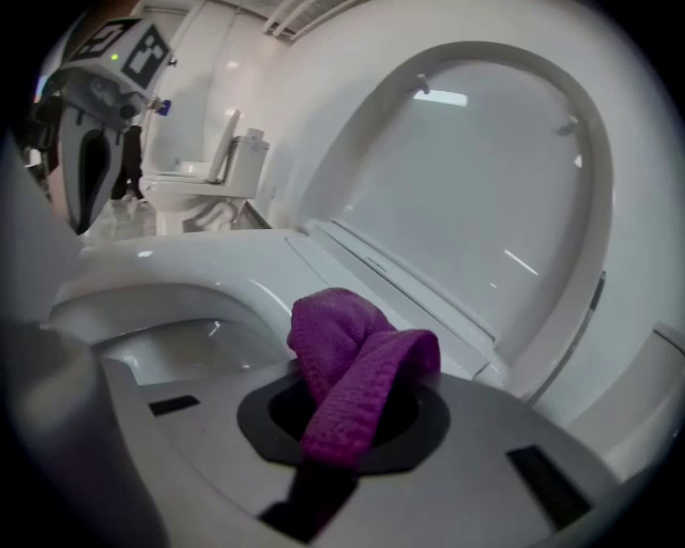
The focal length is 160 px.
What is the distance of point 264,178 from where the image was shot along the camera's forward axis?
1.33 m

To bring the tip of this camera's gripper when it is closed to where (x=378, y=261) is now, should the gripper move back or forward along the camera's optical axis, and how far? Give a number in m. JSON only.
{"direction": "forward", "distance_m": 0.108}

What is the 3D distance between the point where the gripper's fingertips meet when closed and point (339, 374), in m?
0.03

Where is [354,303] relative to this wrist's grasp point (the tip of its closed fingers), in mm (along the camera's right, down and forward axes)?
(13, -34, 0)

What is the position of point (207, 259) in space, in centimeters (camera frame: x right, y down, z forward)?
(-16.5, -1.8, 15.8)

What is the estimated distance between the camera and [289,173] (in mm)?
1049

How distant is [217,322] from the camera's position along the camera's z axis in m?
0.22

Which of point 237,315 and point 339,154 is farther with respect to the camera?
point 339,154

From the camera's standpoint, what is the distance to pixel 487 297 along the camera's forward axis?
0.16 meters

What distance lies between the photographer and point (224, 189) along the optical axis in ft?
2.27

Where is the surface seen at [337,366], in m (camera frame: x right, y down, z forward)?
(-0.004, 0.046, 0.075)

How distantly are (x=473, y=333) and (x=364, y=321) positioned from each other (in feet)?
0.48

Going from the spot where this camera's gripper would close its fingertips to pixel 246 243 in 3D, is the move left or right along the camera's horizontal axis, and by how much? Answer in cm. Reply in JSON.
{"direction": "left", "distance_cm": 13.3}

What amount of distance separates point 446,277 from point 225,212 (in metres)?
1.21

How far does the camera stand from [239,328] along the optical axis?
234 mm

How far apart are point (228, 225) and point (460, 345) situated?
4.174 ft

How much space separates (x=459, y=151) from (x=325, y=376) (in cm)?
29.2

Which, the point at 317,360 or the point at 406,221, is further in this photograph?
the point at 406,221

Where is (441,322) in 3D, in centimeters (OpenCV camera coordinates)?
(10.4, 5.2, 15.6)

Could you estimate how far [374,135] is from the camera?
0.767 feet

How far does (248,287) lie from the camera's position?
0.518ft

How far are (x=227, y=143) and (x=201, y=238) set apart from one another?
826 mm

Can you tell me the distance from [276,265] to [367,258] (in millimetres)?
118

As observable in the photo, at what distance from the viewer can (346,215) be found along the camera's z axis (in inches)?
11.05

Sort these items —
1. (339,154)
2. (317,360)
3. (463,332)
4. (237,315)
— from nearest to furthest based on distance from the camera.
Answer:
(317,360), (463,332), (237,315), (339,154)

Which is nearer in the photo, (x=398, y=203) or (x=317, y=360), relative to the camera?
(x=317, y=360)

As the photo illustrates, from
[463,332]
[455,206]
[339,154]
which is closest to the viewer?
[463,332]
